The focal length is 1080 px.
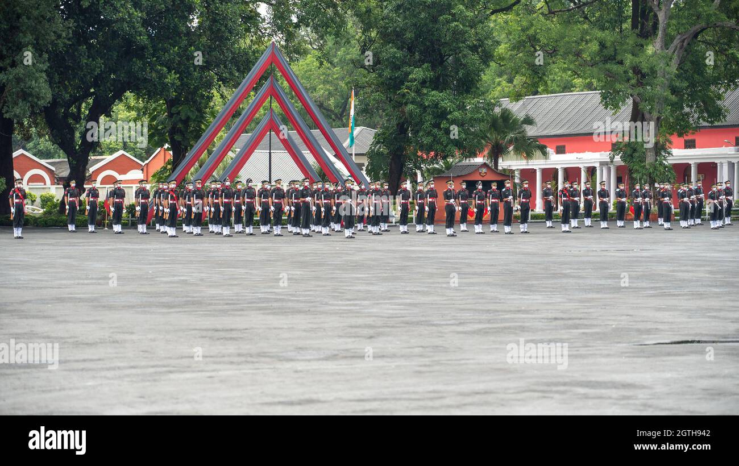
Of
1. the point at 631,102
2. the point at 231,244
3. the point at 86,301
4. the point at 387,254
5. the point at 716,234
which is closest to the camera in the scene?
the point at 86,301

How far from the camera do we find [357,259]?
23.9 m

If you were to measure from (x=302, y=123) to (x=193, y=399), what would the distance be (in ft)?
127

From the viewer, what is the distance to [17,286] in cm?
1694

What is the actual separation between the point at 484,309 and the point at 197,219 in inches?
1026

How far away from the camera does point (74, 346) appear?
10414mm

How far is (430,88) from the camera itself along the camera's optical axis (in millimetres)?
51594

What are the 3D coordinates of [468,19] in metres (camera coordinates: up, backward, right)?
(10.08, -50.72, 4.67)

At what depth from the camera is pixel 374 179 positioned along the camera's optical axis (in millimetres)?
56281

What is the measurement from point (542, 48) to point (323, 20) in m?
10.4

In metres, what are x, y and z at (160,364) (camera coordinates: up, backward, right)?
(-1.14, -9.34, -1.82)

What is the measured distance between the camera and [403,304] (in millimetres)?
14195

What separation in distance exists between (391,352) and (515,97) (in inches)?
1786

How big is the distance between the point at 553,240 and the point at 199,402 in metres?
26.9

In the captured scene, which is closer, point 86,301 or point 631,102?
point 86,301

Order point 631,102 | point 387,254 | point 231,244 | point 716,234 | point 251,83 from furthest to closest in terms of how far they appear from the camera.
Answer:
1. point 631,102
2. point 251,83
3. point 716,234
4. point 231,244
5. point 387,254

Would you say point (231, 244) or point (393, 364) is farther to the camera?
point (231, 244)

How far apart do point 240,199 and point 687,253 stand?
18.4m

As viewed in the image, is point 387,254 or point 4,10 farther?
point 4,10

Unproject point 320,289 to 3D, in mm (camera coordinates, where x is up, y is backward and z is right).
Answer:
(-859, -16359, -747)

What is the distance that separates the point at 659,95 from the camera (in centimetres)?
4859

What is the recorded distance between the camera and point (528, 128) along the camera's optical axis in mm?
79312

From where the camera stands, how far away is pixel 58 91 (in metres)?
44.2
